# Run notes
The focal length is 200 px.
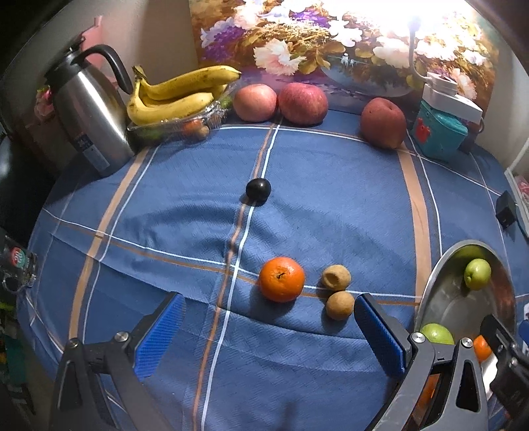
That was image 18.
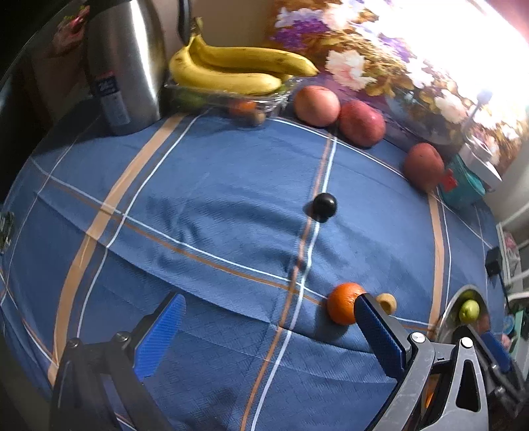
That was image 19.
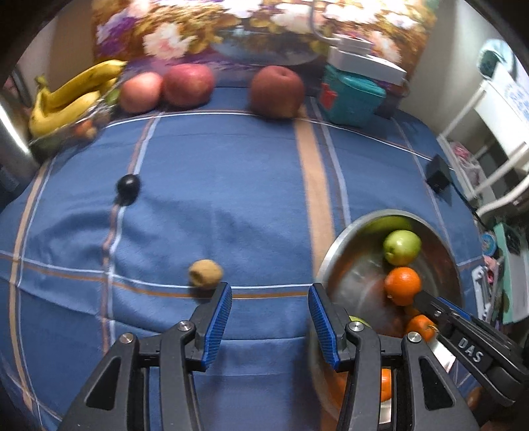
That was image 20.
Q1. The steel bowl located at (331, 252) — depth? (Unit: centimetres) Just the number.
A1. 15.9

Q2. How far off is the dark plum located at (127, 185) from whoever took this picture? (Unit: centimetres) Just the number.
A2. 16.6

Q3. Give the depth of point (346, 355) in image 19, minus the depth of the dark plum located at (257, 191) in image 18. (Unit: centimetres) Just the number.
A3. -5.5

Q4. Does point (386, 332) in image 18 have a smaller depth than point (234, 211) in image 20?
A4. yes

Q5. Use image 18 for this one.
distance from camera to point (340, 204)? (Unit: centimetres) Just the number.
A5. 21.8

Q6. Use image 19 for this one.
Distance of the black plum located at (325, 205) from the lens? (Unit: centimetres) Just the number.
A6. 20.6

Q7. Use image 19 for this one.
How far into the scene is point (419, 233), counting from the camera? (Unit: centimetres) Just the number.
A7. 23.1

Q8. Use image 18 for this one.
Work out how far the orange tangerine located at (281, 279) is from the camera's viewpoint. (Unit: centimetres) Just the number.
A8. 16.1

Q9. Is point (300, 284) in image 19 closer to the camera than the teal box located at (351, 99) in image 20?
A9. yes

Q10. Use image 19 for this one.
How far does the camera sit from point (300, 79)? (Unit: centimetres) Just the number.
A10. 25.0

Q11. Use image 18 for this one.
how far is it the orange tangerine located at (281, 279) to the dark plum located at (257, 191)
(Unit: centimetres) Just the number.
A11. 10.4

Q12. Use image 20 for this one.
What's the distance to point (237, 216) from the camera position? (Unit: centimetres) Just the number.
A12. 18.6

